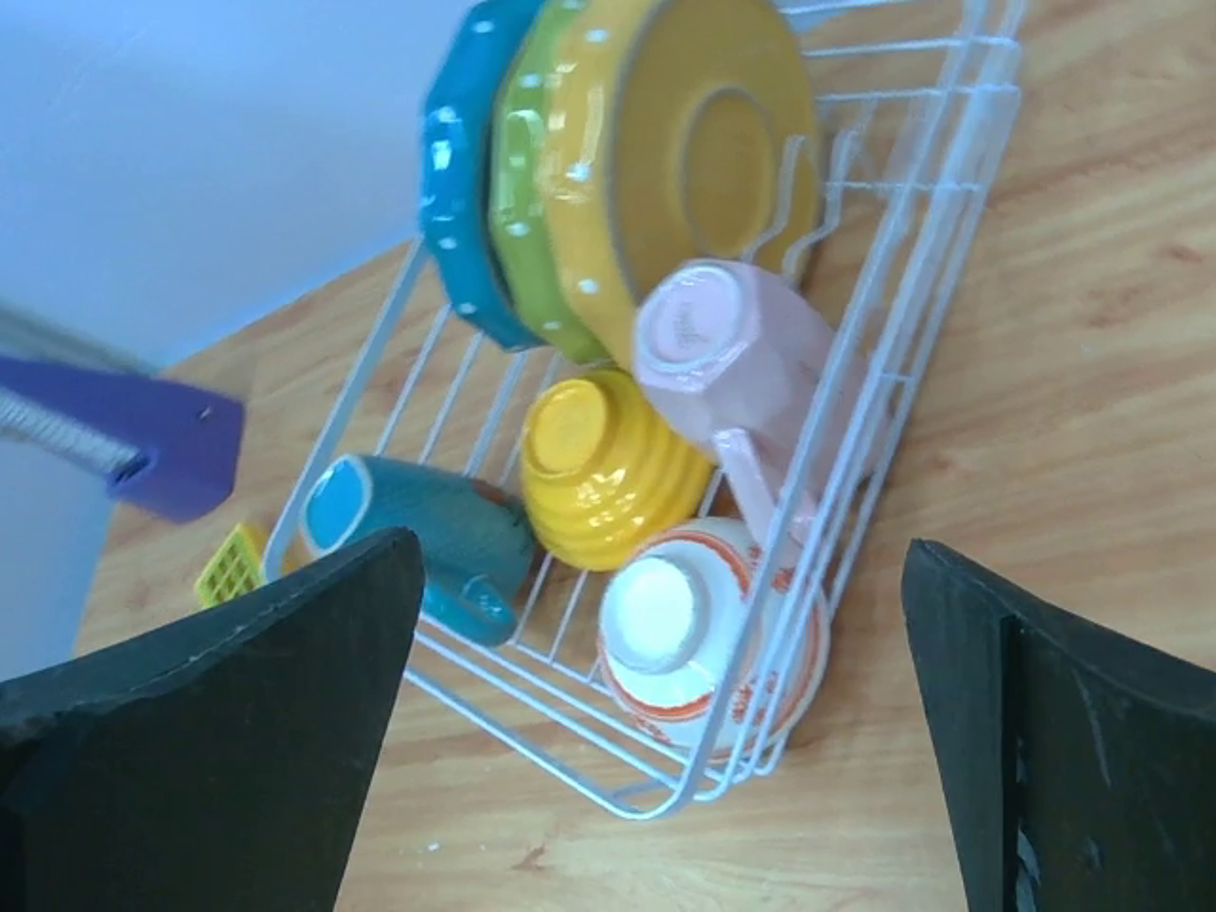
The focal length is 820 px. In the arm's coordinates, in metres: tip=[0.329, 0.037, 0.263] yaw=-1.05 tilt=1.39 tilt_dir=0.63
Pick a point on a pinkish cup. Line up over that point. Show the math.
Pinkish cup: pixel (730, 337)
Going straight down, the gripper lands at: (978, 732)
Error right in the picture ≈ -0.038 m
Error up in the picture ≈ 0.125 m
Picture right, in the arm's axes = (cos(yaw), sin(yaw)) = (cos(-1.05), sin(-1.05)) = (0.498, -0.867)
Picture up, in the arm's axes = (-sin(yaw), cos(yaw)) = (0.867, 0.498)
Move = error right × picture right + error up × picture up = -0.038 × (0.498, -0.867) + 0.125 × (0.867, 0.498) = (0.089, 0.095) m
Goal = tip + move = (0.329, 0.037) + (0.089, 0.095) = (0.418, 0.132) m
Length of the move = √(0.089² + 0.095²) = 0.130 m
Lined up already (within 0.02 m)? 0.130 ≥ 0.02, so no
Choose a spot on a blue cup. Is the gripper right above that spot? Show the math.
Blue cup: pixel (377, 493)
Going straight down, the gripper lands at: (978, 732)
Error right in the picture ≈ -0.241 m
Error up in the picture ≈ 0.114 m
Picture right, in the arm's axes = (cos(yaw), sin(yaw)) = (cos(-1.05), sin(-1.05)) = (0.498, -0.867)
Picture up, in the arm's axes = (-sin(yaw), cos(yaw)) = (0.867, 0.498)
Move = error right × picture right + error up × picture up = -0.241 × (0.498, -0.867) + 0.114 × (0.867, 0.498) = (-0.021, 0.266) m
Goal = tip + move = (0.329, 0.037) + (-0.021, 0.266) = (0.308, 0.303) m
Length of the move = √((-0.021)² + 0.266²) = 0.267 m
Lined up (within 0.02 m)? 0.267 ≥ 0.02, so no
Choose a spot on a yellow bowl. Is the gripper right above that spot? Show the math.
Yellow bowl: pixel (612, 474)
Going straight down, the gripper lands at: (978, 732)
Error right in the picture ≈ -0.145 m
Error up in the picture ≈ 0.127 m
Picture right, in the arm's axes = (cos(yaw), sin(yaw)) = (cos(-1.05), sin(-1.05)) = (0.498, -0.867)
Picture up, in the arm's axes = (-sin(yaw), cos(yaw)) = (0.867, 0.498)
Move = error right × picture right + error up × picture up = -0.145 × (0.498, -0.867) + 0.127 × (0.867, 0.498) = (0.038, 0.189) m
Goal = tip + move = (0.329, 0.037) + (0.038, 0.189) = (0.367, 0.226) m
Length of the move = √(0.038² + 0.189²) = 0.193 m
Lined up (within 0.02 m)? 0.193 ≥ 0.02, so no
